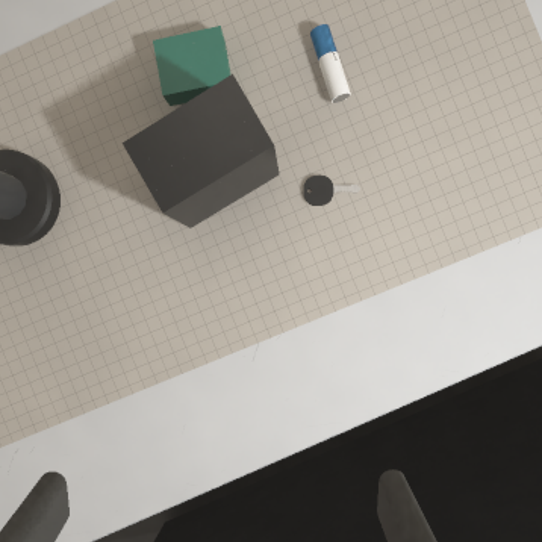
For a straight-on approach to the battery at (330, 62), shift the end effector 0.075 meters to the right and 0.192 meters up.
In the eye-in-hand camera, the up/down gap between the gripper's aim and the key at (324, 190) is 0.081 meters up.
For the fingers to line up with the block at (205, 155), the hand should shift 0.031 meters to the left.
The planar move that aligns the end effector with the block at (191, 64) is 0.050 meters to the left and 0.191 meters up.
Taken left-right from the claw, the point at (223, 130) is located 0.017 meters to the left.
